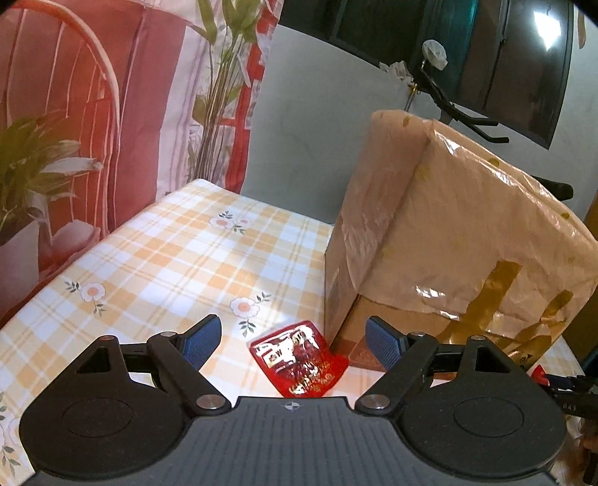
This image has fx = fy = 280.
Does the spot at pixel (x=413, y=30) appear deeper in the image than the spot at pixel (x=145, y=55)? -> yes
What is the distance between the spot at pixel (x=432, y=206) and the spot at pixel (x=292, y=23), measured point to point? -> 131.5 cm
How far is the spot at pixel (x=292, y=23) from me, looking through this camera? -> 96.8 cm
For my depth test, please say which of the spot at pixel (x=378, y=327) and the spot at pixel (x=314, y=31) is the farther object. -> the spot at pixel (x=314, y=31)
